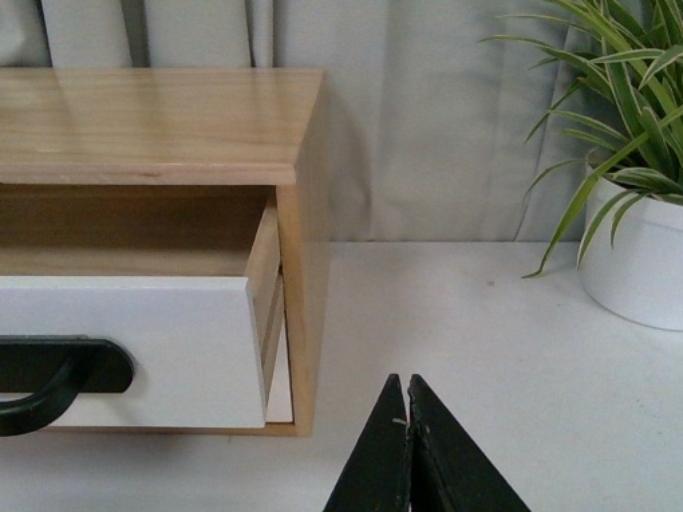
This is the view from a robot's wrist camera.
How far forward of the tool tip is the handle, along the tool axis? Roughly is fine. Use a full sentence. Measured along the approach axis, the fingertips are short of the handle by 0.09m.
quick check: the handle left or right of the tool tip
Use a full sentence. For alignment with the handle, the direction of travel is left.
